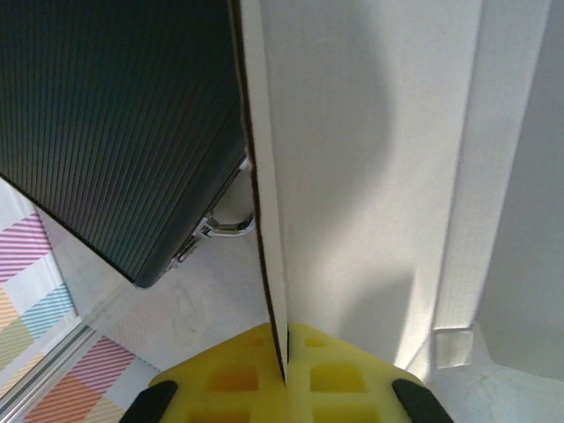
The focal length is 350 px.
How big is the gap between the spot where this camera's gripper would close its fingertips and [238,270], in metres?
0.265

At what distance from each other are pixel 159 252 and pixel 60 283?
0.439 m

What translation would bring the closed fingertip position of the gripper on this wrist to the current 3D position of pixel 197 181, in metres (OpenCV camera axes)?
(-0.049, -0.053, 0.114)

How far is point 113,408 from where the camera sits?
25.05 inches

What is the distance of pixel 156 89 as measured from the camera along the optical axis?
179 millimetres

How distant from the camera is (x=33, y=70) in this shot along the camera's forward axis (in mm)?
211

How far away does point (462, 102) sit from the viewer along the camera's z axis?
17.5cm

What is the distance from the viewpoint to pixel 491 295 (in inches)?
9.37

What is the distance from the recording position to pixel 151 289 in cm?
46.4

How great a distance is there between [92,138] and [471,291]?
0.276m

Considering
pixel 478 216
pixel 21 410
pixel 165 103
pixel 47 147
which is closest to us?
pixel 165 103

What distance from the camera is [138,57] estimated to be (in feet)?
0.565

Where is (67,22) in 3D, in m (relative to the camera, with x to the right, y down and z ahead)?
(-0.110, -0.099, 0.178)

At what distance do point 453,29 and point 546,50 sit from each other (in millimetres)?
44

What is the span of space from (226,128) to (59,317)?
2.100ft

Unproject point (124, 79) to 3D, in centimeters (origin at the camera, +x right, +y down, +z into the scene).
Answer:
(-8.2, -7.1, 18.4)

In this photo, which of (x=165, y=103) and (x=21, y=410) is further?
(x=21, y=410)

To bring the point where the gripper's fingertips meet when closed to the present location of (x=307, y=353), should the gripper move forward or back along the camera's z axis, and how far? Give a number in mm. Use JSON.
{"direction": "back", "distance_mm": 19}

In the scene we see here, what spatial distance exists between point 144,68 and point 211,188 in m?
0.074

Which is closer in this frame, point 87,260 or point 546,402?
point 546,402

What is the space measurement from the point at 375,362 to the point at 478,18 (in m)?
0.161

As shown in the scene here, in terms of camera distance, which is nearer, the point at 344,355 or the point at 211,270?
the point at 344,355

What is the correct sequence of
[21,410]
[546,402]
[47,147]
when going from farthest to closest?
[21,410] → [546,402] → [47,147]

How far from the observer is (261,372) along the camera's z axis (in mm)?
69

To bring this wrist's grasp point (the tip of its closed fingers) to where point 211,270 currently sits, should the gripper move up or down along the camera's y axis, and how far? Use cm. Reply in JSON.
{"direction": "down", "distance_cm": 2.7}

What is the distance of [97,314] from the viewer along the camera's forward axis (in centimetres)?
61.4

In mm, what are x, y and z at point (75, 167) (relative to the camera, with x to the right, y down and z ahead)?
(-149, -33, 254)
